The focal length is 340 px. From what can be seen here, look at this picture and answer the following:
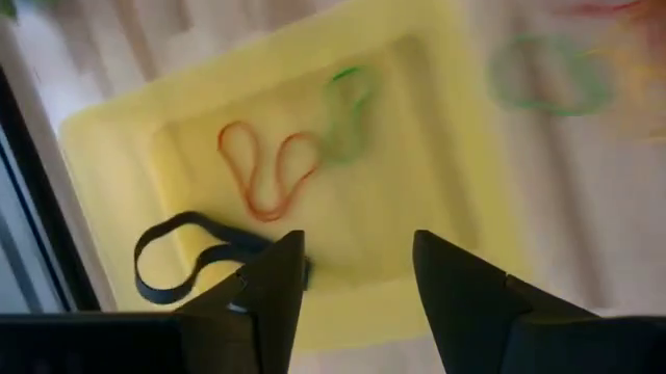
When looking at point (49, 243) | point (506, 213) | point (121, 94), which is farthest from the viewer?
point (49, 243)

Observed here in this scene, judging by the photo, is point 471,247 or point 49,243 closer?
point 471,247

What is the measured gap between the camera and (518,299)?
0.208ft

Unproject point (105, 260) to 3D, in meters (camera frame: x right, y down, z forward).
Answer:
(-0.206, 0.063, 0.298)

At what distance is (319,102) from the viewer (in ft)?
0.82

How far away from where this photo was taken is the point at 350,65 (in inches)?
9.58

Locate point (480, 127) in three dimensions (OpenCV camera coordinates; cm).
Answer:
(10.1, -4.4, 23.4)

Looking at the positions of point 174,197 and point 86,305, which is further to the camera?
point 86,305

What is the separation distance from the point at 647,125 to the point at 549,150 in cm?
5.9

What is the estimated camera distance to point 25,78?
0.29m

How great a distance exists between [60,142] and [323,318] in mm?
274

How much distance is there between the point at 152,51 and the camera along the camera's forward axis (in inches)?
10.62

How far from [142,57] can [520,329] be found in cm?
31.5

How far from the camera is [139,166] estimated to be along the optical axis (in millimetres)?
282

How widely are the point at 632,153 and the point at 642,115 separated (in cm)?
2.4

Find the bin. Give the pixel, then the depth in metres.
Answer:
[458, 156], 0.238 metres

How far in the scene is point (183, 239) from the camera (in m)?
0.28

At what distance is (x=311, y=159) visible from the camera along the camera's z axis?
0.26 meters
